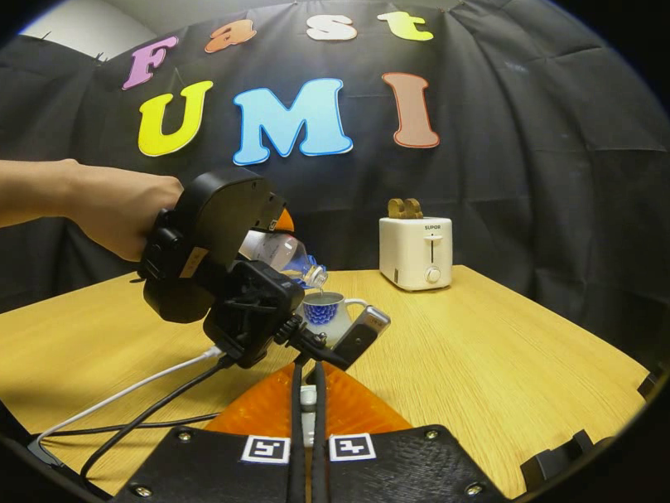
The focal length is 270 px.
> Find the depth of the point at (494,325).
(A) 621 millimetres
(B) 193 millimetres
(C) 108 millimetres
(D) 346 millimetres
(D)
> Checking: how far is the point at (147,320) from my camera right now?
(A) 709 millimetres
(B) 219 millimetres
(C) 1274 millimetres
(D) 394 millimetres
(D)
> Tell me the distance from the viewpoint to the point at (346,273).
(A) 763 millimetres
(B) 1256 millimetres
(A)
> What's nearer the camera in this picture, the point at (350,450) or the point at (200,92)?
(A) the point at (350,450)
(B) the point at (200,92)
(A)
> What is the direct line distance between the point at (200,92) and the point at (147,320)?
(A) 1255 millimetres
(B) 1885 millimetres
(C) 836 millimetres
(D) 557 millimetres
(C)
